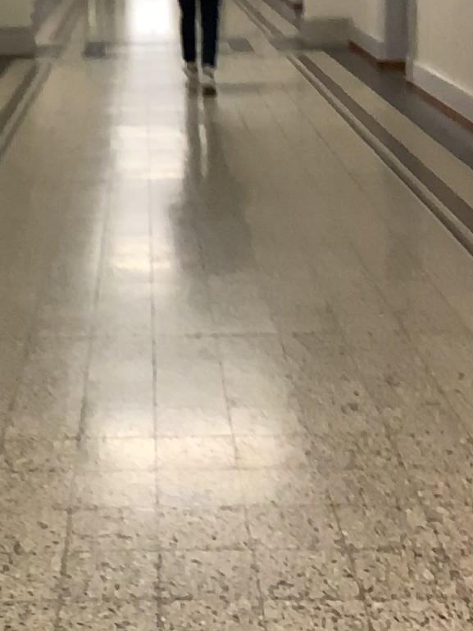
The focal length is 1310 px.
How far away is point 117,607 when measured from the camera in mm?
2690

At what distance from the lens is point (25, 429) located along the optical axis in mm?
3535

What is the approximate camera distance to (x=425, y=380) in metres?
3.90

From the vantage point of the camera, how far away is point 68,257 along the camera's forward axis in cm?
496

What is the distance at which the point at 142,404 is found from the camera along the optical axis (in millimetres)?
3708

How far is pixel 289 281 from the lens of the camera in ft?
15.5

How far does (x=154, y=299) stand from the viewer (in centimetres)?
453
